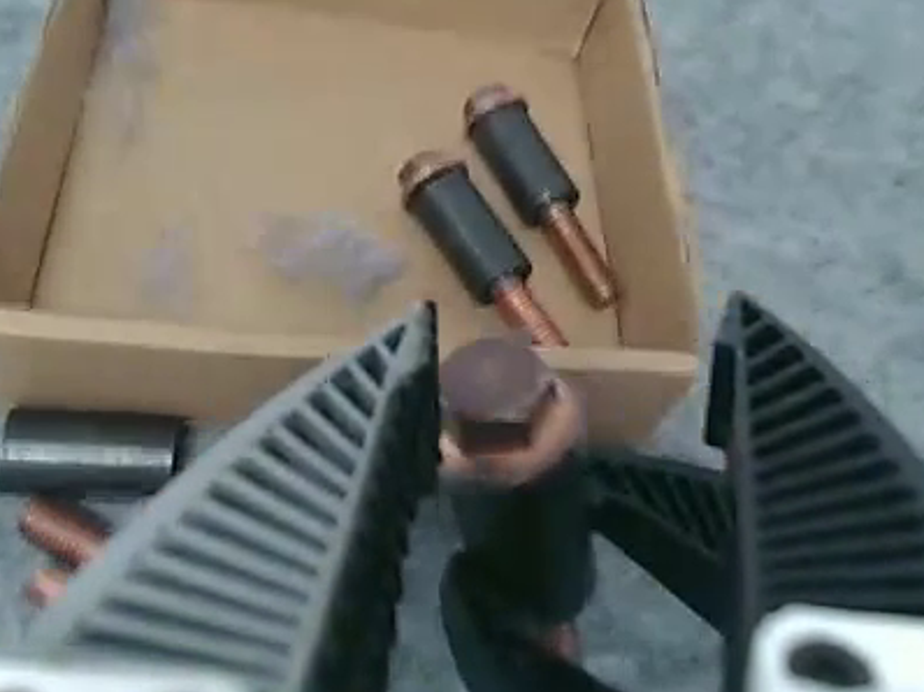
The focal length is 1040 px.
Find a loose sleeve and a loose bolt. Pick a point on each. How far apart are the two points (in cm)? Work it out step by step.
Loose sleeve: at (84, 453), depth: about 22.3 cm
Loose bolt: at (49, 535), depth: about 21.4 cm
Gap across the image: about 1.5 cm
Depth gap = 22.3 - 21.4 = 0.9 cm
Straight-line distance = sqrt(gap across the image^2 + depth gap^2) = sqrt(1.5^2 + 0.9^2) = 1.7 cm
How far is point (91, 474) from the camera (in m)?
0.223
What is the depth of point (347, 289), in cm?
28.3
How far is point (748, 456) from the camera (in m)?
0.103
